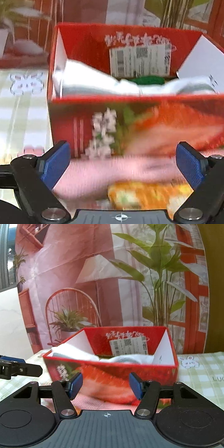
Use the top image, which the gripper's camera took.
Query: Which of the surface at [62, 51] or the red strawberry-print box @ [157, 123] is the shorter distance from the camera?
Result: the red strawberry-print box @ [157, 123]
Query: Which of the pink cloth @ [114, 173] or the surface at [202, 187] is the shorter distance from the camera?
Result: the surface at [202, 187]
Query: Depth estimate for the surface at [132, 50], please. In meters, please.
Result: around 0.44 meters
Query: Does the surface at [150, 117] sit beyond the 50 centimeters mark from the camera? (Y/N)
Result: N
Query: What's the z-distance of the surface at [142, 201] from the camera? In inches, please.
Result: around 10 inches
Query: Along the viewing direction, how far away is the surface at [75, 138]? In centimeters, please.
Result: around 27 centimeters
